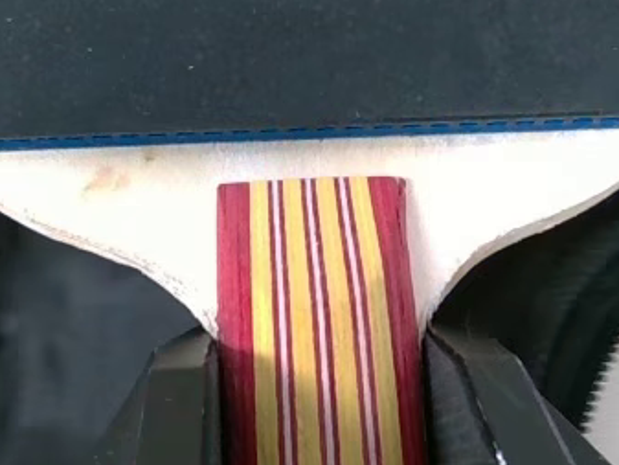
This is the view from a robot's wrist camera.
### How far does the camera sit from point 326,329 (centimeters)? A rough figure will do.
8 centimeters

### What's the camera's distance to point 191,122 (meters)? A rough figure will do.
0.10 meters

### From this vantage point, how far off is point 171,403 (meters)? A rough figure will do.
0.07 meters

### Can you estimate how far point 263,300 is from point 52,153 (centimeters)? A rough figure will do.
4 centimeters

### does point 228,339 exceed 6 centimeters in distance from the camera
yes

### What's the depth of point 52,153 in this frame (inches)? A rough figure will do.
4 inches

